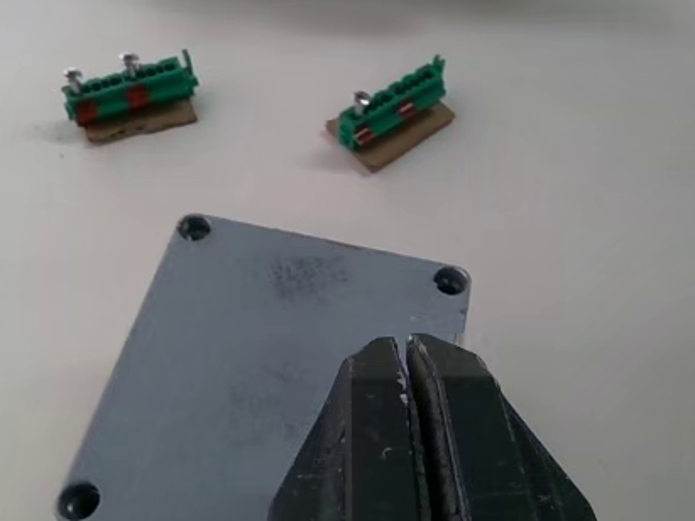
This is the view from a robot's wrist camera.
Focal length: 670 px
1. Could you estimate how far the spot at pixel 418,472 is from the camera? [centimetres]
Maybe 6.5 centimetres.
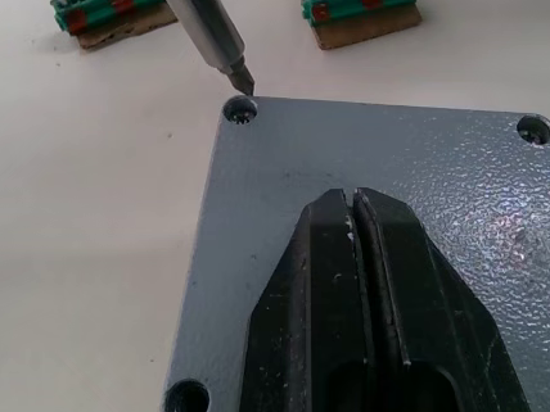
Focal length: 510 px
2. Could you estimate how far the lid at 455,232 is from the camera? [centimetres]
Maybe 9.7 centimetres.
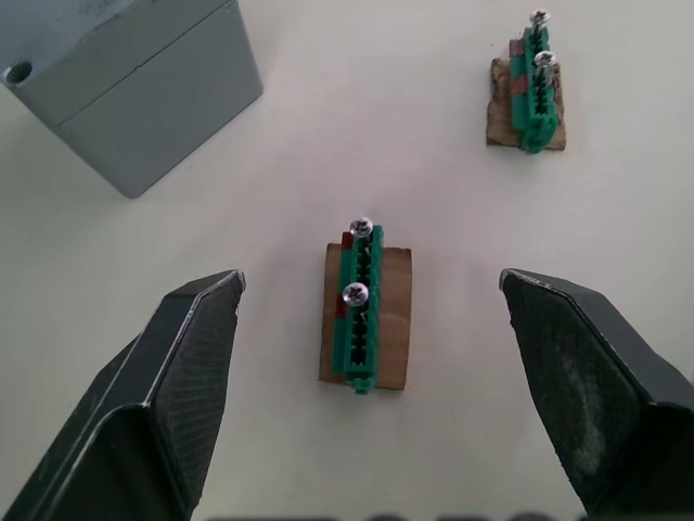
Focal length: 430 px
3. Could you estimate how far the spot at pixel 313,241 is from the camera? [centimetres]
Maybe 14.5 centimetres.
